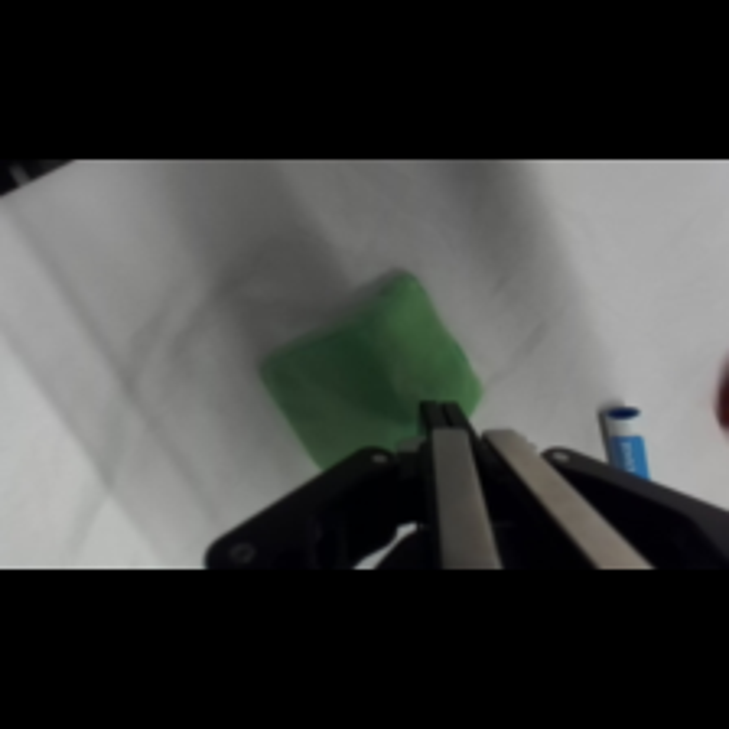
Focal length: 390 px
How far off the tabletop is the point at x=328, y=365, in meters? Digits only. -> 0.016
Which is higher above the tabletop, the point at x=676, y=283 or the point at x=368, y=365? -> point at x=368, y=365
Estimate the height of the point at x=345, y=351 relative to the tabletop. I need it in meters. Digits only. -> 0.018
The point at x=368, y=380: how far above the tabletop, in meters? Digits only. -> 0.020
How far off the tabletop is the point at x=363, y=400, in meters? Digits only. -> 0.019
